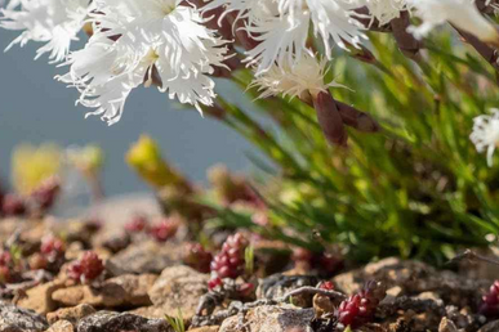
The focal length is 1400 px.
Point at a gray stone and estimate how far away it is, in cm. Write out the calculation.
Pixel: (413, 281)
Endpoints: (334, 277), (486, 288)
Size in pixels = √((486 - 334)² + (288 - 277)²) = 152 px
Physical size ≈ 2.4 cm
Depth = focal length · physical size / size in pixels = 1400 · 2.4 / 152 = 22.1 cm
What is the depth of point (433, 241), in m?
0.238
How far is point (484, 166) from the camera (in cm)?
24.0
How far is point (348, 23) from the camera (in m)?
0.179
